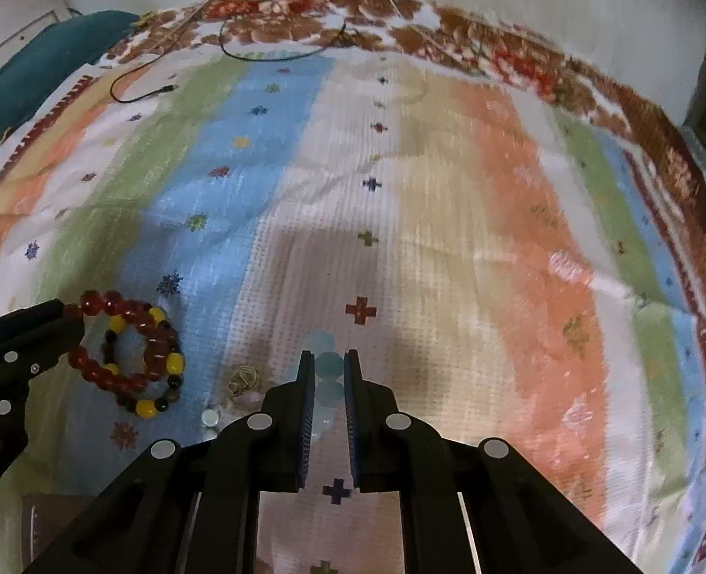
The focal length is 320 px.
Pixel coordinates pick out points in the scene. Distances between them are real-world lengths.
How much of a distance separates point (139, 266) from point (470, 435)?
270 millimetres

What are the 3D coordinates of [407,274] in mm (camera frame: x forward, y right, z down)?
(223, 39, -9)

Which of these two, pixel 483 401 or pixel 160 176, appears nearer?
pixel 483 401

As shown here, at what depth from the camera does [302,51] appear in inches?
16.46

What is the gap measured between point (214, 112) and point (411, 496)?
15.89 inches

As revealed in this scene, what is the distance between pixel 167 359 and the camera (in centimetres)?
17.5

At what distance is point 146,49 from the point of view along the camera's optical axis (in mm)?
431

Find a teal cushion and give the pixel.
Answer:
(39,76)

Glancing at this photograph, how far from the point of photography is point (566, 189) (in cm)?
32.1

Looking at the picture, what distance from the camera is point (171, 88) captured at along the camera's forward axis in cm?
33.9

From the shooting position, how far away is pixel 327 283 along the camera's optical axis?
21.3 cm

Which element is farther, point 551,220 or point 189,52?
point 189,52

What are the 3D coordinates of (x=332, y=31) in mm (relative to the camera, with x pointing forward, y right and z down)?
(462, -32, -496)

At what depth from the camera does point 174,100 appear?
12.70 inches

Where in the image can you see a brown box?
[49, 516]

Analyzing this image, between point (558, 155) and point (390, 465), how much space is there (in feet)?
1.55

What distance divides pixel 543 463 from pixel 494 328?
0.11 metres

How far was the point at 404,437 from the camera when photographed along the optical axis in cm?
7.3

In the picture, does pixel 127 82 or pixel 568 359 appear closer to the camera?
pixel 568 359

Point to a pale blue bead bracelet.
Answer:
(327, 365)
